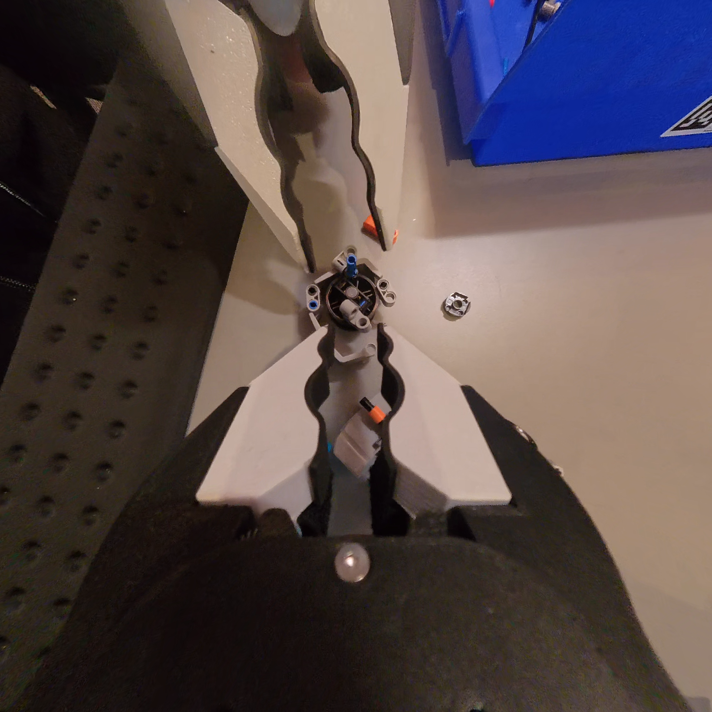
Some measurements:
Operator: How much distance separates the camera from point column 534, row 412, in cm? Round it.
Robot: Estimated at 18 cm.
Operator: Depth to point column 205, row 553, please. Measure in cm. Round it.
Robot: Estimated at 5 cm.
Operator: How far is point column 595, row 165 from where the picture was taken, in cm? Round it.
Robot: 21 cm.
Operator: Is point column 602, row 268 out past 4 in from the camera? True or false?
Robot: true
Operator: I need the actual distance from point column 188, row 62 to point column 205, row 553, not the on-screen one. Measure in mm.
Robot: Best guess: 152 mm.
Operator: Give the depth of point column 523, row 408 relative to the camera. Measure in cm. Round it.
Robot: It's about 18 cm away.
